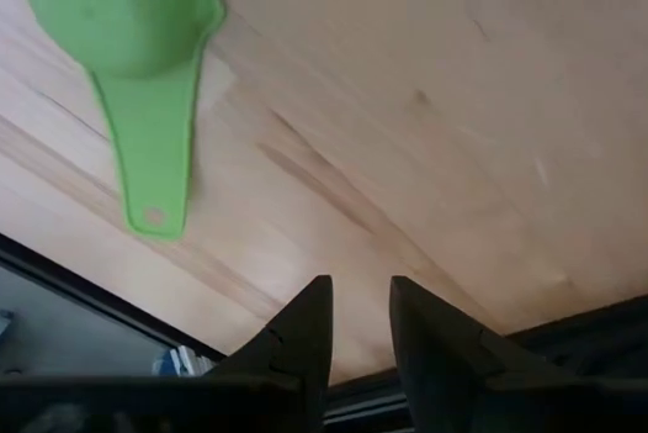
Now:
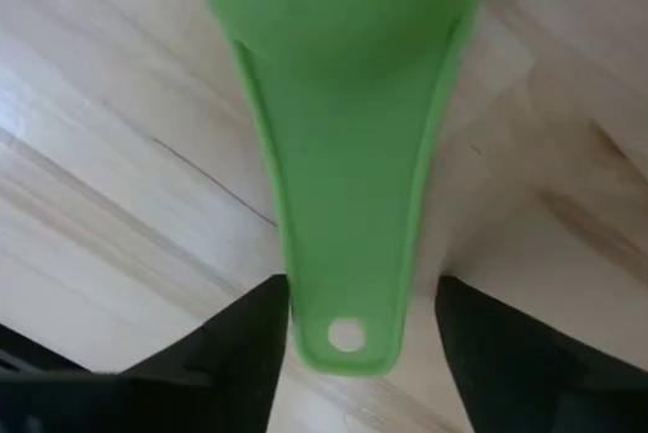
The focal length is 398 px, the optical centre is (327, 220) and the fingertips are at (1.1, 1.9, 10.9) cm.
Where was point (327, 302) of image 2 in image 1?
[143, 199]
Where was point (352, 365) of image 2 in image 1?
[158, 234]
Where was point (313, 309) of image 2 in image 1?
[135, 202]
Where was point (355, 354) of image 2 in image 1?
[159, 228]
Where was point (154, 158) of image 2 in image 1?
[42, 103]
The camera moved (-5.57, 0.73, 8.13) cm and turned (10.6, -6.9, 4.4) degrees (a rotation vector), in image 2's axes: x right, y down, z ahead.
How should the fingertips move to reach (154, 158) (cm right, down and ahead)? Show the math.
In image 1: (42, 103)
Lens distortion: small
Corrected for the turn = (42, 103) rotated by (-10.6, 6.9, -4.4) degrees = (112, 203)
Parallax in y = 203 - 158 = 45 px
Pixels from centre = 203 - 220 = -17 px
Depth = (focal length * move down - pixels from centre * move ahead) / parallax = (398 * 0.73 - (-17) * 8.13) / 45 = (290.54 - (-138.21)) / 45 = 428.75 / 45 = 9.5 cm
Right of the camera = (x - centre x) * depth / focal length = (154 - 327) * 9.5 / 398 = -4.1 cm
Down from the camera = (y - centre y) * depth / focal length = (158 - 220) * 9.5 / 398 = -1.5 cm
From the fingertips = (right, down, depth) - fingertips = (-4.1, -1.5, 9.5) - (1.1, 1.9, 10.9) = (-5.2, -3.4, -1.4) cm
Between the fingers? no
